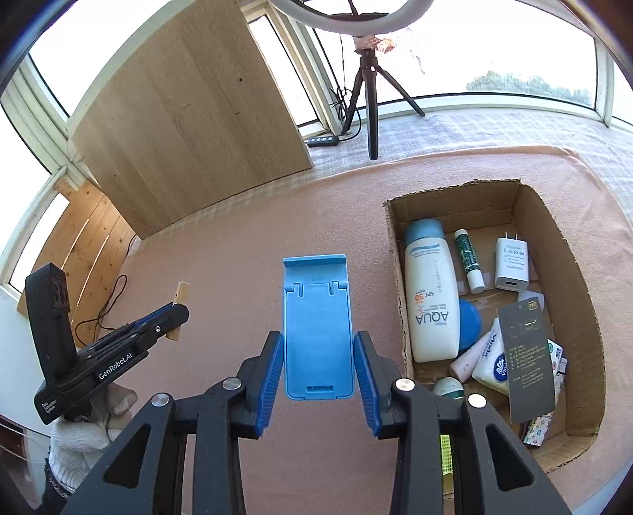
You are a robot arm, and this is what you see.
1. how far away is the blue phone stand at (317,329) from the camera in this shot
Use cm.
approx. 12.1 cm
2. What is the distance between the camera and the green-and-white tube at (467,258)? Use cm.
approx. 21.1 cm
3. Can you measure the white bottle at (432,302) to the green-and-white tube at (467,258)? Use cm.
approx. 7.2 cm
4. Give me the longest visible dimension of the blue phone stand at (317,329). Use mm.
approx. 76 mm
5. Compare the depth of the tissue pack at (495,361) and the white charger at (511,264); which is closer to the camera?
the tissue pack
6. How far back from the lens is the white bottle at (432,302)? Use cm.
approx. 18.5 cm
